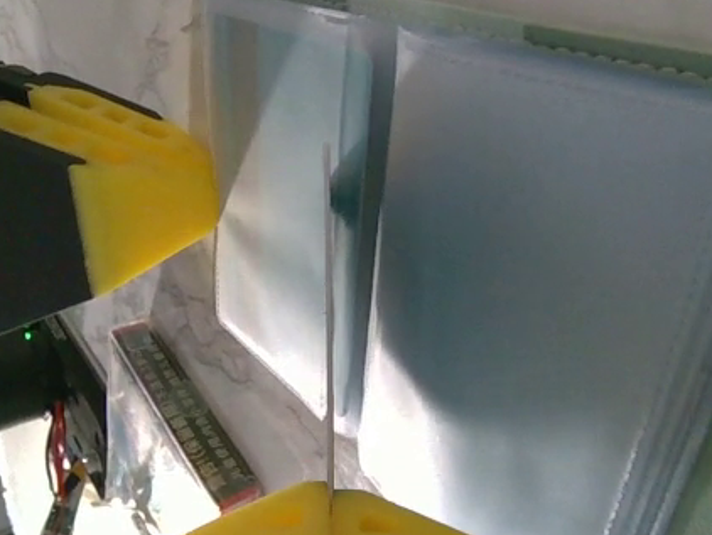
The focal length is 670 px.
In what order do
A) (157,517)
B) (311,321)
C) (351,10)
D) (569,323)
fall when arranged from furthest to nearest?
1. (157,517)
2. (311,321)
3. (351,10)
4. (569,323)

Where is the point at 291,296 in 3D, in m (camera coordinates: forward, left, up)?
(0.165, 0.016, -0.007)

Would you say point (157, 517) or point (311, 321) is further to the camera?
point (157, 517)

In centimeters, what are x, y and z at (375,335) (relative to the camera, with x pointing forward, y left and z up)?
(15.3, -0.4, -1.5)

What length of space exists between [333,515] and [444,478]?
0.070 m

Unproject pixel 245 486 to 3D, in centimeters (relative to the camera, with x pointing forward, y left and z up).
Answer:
(22.2, 3.7, -7.4)

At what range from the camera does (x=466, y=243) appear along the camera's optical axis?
126mm

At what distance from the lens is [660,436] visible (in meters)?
0.105

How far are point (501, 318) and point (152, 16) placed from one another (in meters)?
0.154

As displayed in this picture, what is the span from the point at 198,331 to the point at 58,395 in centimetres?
21.2

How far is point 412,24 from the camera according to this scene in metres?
0.125

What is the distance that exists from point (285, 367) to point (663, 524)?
97mm

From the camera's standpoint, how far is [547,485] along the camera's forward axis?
12.4cm

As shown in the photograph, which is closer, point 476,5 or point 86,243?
point 476,5

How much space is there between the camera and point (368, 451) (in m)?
0.166

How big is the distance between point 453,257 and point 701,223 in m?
0.047

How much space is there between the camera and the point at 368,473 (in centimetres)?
16.8

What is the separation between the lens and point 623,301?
105mm

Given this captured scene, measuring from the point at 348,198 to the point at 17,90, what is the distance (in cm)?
10.9

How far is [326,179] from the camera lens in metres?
0.142

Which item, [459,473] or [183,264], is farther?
[183,264]

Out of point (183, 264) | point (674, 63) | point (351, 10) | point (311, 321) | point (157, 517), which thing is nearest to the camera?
point (674, 63)

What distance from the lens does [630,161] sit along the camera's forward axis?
0.325 feet
